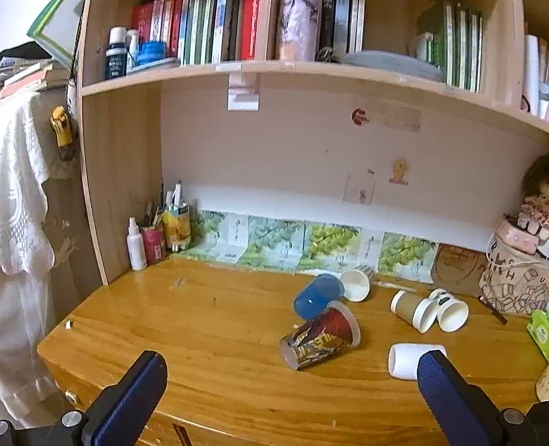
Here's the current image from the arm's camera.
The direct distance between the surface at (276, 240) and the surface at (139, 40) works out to 634mm.
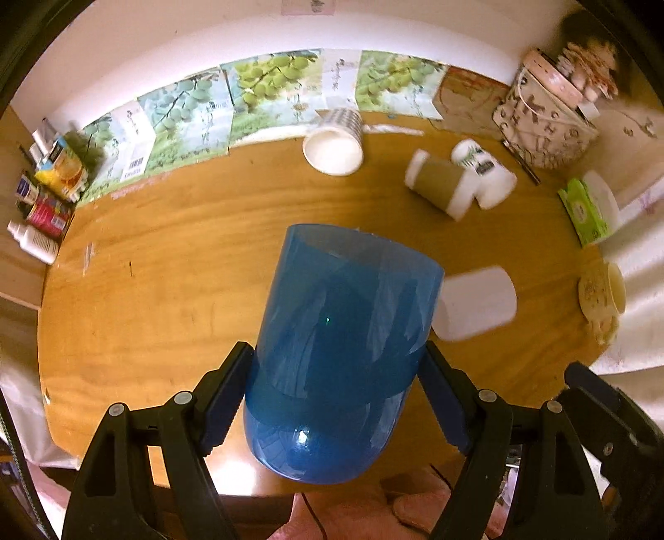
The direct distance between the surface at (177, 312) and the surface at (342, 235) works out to 249mm.
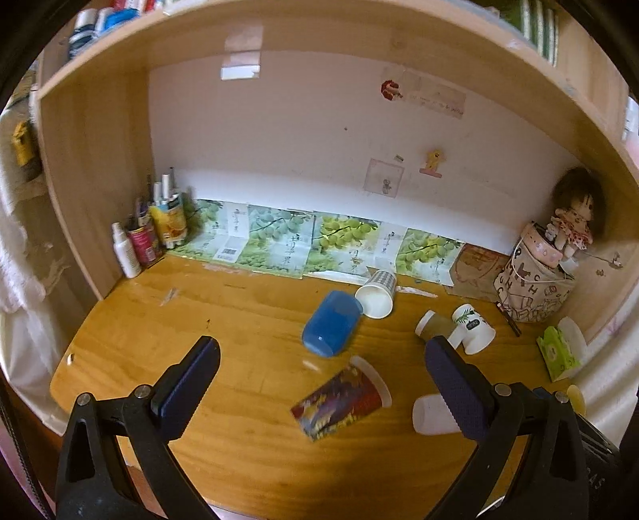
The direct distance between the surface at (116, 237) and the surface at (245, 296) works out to 314mm.
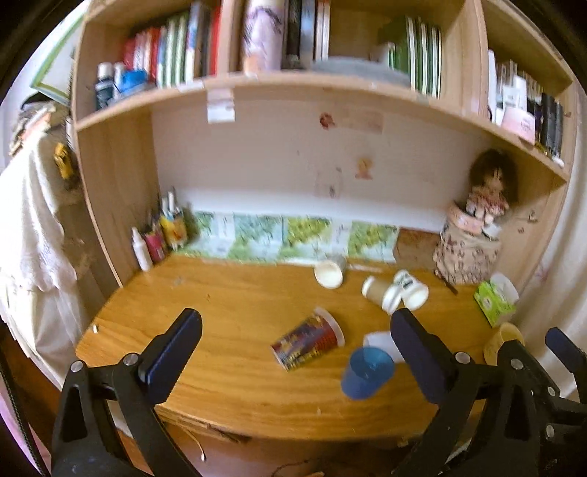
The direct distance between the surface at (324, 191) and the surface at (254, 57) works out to 422mm.
